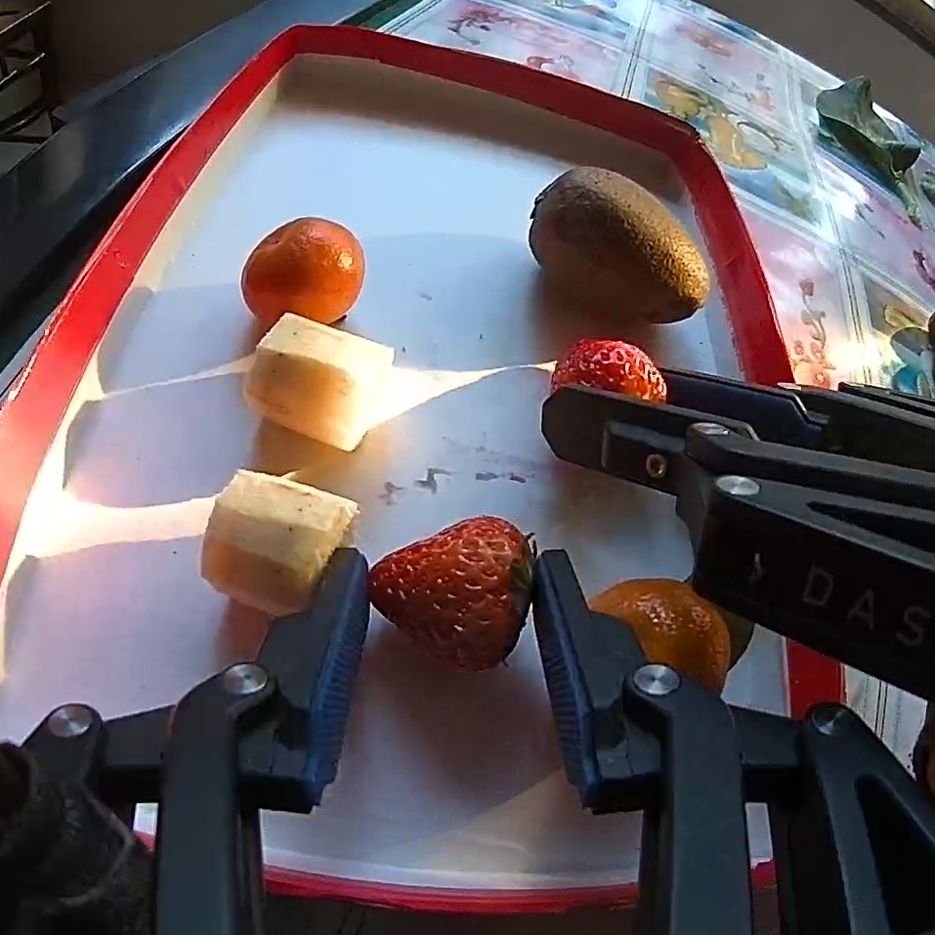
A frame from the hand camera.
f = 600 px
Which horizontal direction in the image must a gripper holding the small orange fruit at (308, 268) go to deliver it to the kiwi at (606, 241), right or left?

right

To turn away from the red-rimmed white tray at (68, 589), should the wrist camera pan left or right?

right

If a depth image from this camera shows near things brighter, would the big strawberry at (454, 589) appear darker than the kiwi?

no

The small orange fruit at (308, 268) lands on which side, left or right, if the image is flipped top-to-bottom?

left

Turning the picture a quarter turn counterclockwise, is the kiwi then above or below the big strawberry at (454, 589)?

above

